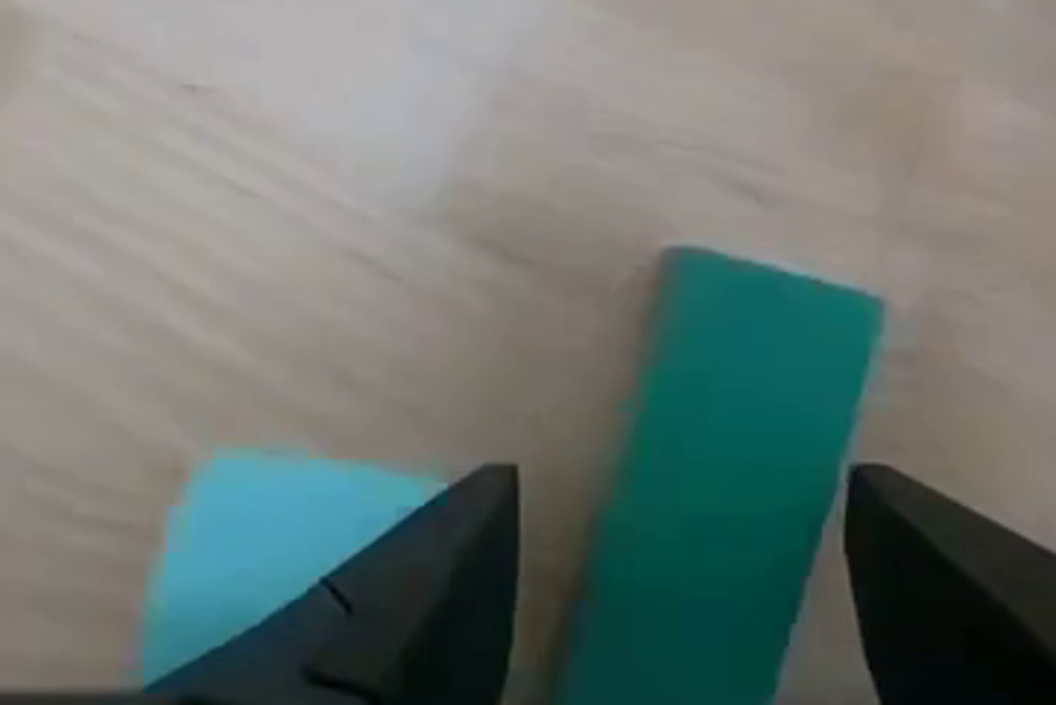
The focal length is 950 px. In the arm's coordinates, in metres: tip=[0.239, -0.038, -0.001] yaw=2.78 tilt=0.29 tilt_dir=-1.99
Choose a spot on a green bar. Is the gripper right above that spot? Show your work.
Green bar: pixel (721, 507)
Where the gripper would land: (686, 488)
Offset right in the image ≈ 0.005 m
Offset up in the image ≈ -0.002 m
Image right, in the arm's axes = (cos(yaw), sin(yaw)) = (cos(2.78), sin(2.78)) = (-0.935, 0.354)
Image up, in the arm's axes = (-sin(yaw), cos(yaw)) = (-0.354, -0.935)
Move = offset right × image right + offset up × image up = 0.005 × (-0.935, 0.354) + (-0.002) × (-0.354, -0.935) = (-0.004, 0.004) m
Target = tip + move = (0.239, -0.038) + (-0.004, 0.004) = (0.235, -0.034) m
Distance to move = √((-0.004)² + 0.004²) = 0.006 m
Lined up (within 0.02 m)? 0.006 < 0.02, so yes
